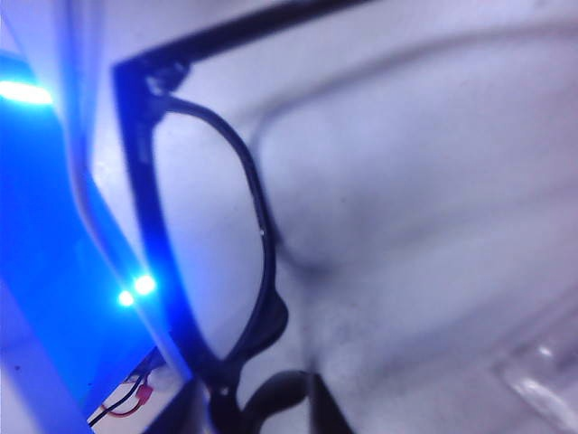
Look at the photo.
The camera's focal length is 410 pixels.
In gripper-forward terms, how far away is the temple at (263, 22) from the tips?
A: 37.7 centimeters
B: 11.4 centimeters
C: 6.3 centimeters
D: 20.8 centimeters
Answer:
C
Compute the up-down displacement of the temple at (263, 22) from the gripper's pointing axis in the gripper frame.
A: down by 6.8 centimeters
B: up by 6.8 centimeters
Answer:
B
